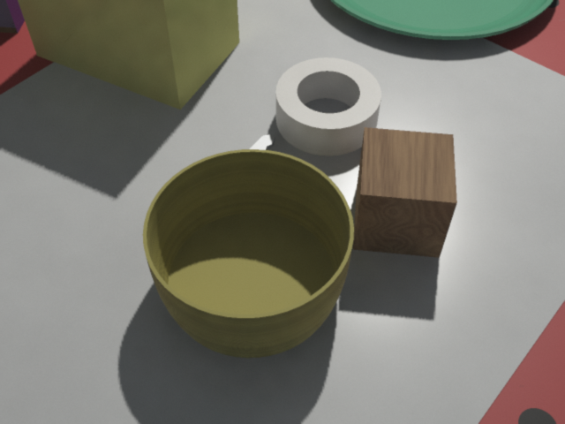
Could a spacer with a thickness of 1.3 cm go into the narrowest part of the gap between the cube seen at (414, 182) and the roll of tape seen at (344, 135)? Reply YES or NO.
YES
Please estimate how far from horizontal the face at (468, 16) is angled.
0 deg
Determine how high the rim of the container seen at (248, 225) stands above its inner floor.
3.7 cm
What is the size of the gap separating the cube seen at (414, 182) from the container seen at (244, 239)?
0.7 cm
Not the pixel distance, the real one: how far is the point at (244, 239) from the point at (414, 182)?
8.0 cm
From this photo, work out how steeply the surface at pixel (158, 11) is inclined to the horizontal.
90 deg
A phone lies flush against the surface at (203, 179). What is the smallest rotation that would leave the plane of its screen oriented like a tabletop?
88 deg
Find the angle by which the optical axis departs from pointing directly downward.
38 deg
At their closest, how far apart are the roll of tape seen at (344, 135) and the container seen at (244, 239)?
4.1 cm
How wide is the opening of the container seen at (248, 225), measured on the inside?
7.9 cm
